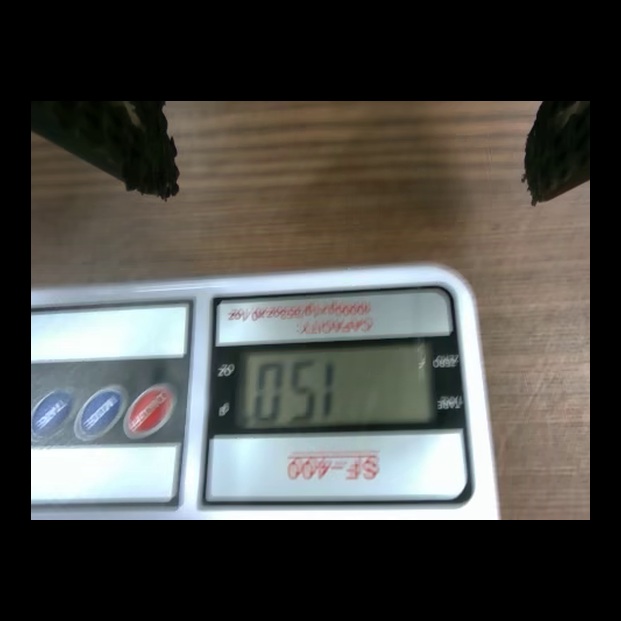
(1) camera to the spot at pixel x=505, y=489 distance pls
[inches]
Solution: ~4.2 inches
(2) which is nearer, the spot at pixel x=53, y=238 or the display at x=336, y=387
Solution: The display at x=336, y=387
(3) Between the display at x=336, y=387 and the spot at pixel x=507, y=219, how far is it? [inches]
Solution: ~3.0 inches
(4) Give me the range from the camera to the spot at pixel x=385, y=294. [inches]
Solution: ~4.0 inches
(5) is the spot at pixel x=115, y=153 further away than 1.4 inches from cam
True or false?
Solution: True
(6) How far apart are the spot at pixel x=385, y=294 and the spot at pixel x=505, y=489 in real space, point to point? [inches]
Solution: ~2.7 inches
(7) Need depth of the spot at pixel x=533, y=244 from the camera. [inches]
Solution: ~4.4 inches
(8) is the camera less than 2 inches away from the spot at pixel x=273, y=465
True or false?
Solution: False
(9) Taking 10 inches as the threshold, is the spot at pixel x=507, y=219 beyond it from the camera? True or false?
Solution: False
